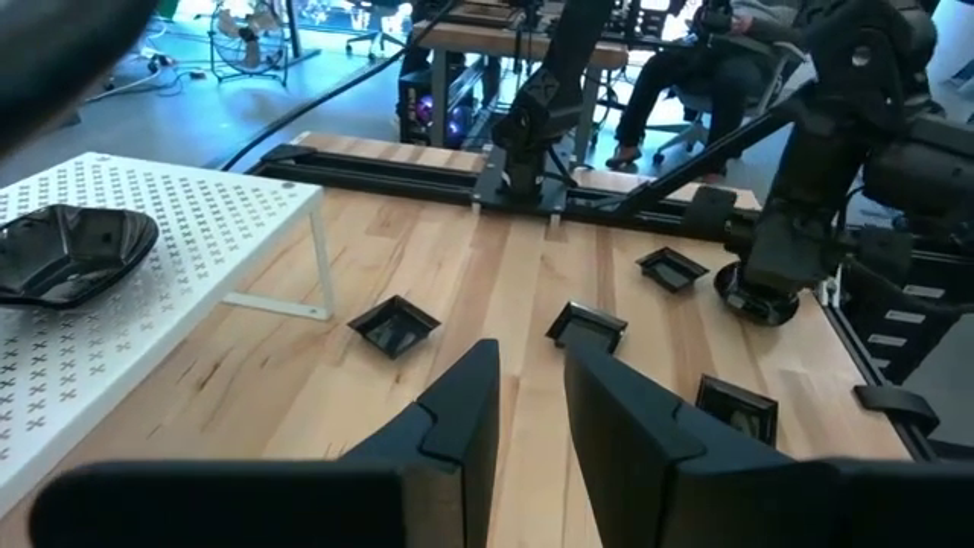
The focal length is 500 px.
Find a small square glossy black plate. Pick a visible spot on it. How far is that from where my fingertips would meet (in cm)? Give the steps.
Where the fingertips would meet: pixel (536, 365), depth ≈ 11.0 cm
Small square glossy black plate: pixel (583, 324), depth ≈ 48.2 cm
Forward = object depth - fingertip depth = 48.2 - 11.0 = 37.2 cm
Right of the fingertips ≈ 8.1 cm
Down from the fingertips ≈ 2.6 cm
Distance = √(forward² + right² + down²) = √(37.2² + 8.1² + 2.6²) = 38.2 cm
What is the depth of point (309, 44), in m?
4.457
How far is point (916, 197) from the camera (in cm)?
35.1
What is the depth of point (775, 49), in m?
2.651
